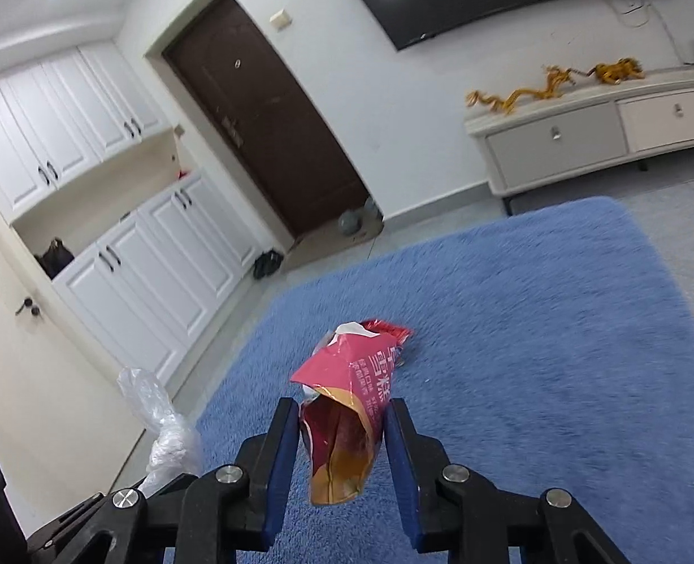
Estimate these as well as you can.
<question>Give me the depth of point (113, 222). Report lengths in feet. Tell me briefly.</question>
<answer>6 feet from the camera.</answer>
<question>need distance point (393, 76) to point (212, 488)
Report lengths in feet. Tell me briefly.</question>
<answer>About 5 feet, straight-line.</answer>
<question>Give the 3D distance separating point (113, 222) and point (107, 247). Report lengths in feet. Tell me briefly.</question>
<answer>Roughly 1 foot in a straight line.</answer>
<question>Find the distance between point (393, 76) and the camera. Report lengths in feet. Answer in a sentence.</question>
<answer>It's roughly 4 feet from the lens.</answer>
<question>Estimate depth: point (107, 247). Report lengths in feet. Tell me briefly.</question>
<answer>Around 5 feet.</answer>
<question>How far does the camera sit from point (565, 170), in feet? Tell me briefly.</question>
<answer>Around 4 feet.</answer>
